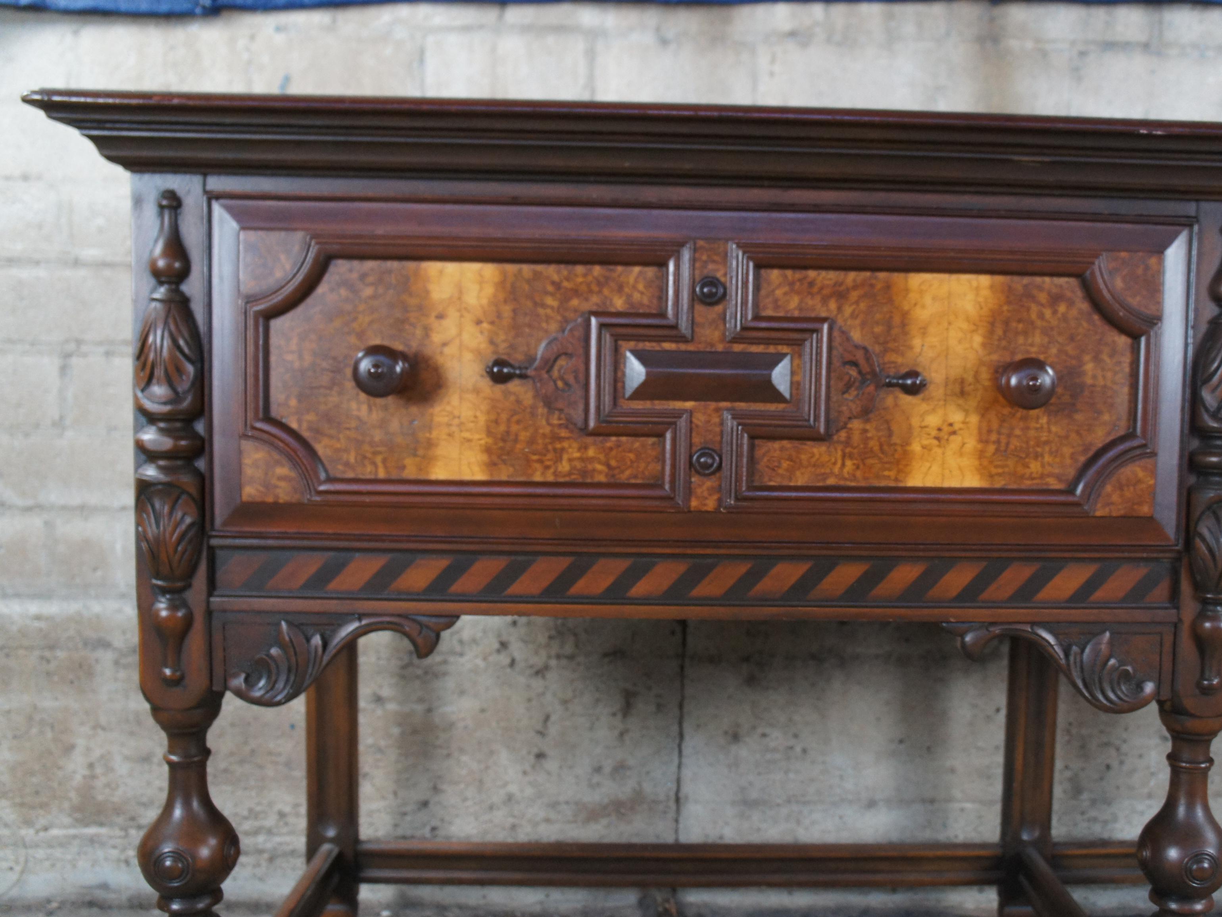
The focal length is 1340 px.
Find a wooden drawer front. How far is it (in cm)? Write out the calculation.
Location: (704, 357)
Opposite edges: (229, 343), (1178, 371)
Size in the image = sqrt((1178 - 229)^2 + (371 - 343)^2) = 949 px
Real size ≈ 51.2 cm
Distance from the camera = focal length * real size / size in the image = 1340 * 51.2 / 949 = 72.3 cm
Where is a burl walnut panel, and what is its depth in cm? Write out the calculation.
Location: (449, 370)
Opposite edges: (271, 370), (656, 310)
Size in the image = sqrt((656 - 271)^2 + (370 - 310)^2) = 390 px
Real size ≈ 20.9 cm
Distance from the camera = focal length * real size / size in the image = 1340 * 20.9 / 390 = 71.8 cm
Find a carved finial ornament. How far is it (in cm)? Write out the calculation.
Location: (167, 440)
Opposite edges: (167, 190), (171, 682)
Size in the image = sqrt((171 - 167)^2 + (682 - 190)^2) = 492 px
Real size ≈ 26.1 cm
Distance from the camera = focal length * real size / size in the image = 1340 * 26.1 / 492 = 71.1 cm
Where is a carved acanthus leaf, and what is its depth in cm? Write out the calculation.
Location: (317, 652)
Opposite edges: (227, 685), (453, 617)
Size in the image = sqrt((453 - 227)^2 + (685 - 617)^2) = 236 px
Real size ≈ 12.9 cm
Distance from the camera = focal length * real size / size in the image = 1340 * 12.9 / 236 = 73.2 cm
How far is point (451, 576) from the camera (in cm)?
73.3
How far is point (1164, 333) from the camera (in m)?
0.733
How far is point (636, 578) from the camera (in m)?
0.734
